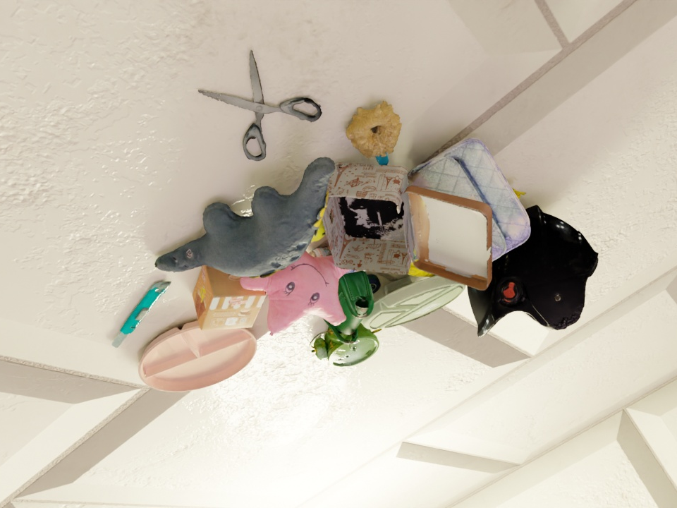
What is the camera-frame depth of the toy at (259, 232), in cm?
97.4
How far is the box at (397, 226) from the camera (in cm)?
99.6
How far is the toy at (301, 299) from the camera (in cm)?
107.4
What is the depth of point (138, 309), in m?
1.111
